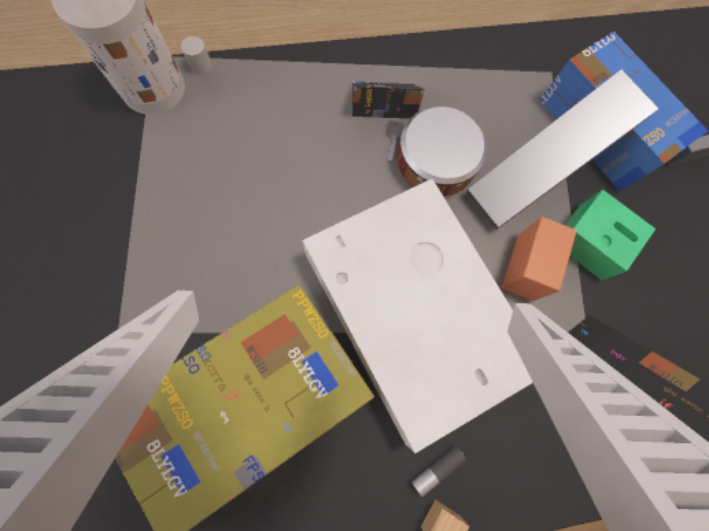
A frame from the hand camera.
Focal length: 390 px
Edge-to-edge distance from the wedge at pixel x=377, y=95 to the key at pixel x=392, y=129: 0.2 inches
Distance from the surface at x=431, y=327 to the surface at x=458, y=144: 7.2 inches
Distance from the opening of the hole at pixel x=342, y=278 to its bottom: 0.2 inches
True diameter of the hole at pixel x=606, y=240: 0.4 inches
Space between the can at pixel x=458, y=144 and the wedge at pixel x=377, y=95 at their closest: 0.4 inches
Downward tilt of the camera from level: 74°
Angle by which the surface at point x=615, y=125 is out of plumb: 68°
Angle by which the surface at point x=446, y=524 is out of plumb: 89°
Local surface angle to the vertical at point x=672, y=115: 90°
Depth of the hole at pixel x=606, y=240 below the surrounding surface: 0.2 inches
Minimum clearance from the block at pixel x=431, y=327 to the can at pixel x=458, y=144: 0.2 inches
